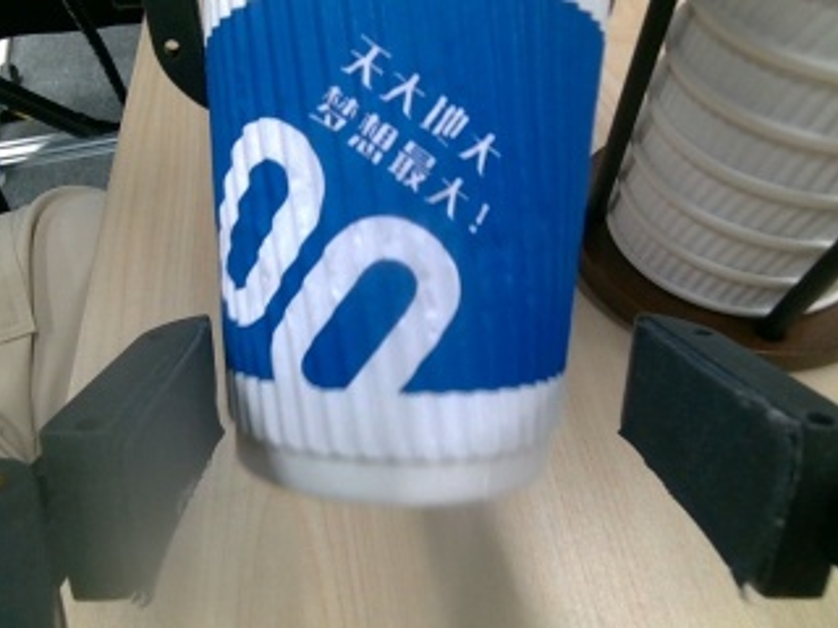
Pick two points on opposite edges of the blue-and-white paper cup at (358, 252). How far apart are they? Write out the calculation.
Real size ≈ 5.5 cm
Edges: (221, 252), (577, 252)
Size in the image = 577 − 221 = 356 px
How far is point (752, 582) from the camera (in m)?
0.069
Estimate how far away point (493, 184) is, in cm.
7.6
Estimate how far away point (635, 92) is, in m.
0.158
